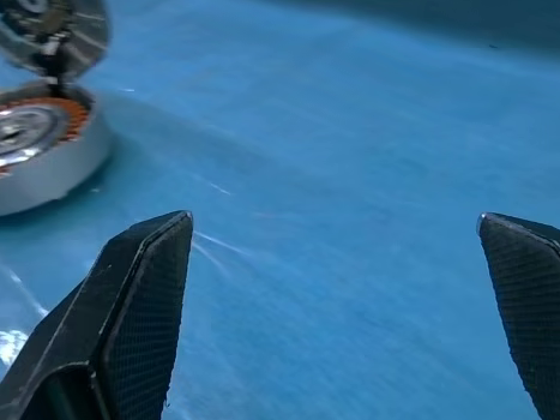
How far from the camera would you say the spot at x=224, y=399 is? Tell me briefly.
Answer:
Somewhere near 16 centimeters.
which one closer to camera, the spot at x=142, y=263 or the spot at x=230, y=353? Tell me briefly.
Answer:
Pretty sure it's the spot at x=142, y=263.
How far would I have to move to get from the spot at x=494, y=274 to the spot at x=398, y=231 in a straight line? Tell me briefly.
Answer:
About 11 centimeters, straight-line.
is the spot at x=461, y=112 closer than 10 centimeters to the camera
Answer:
No
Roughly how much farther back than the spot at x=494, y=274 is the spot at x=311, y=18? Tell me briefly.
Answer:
Just about 29 centimeters.
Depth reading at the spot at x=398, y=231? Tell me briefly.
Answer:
The depth is 21 centimeters.
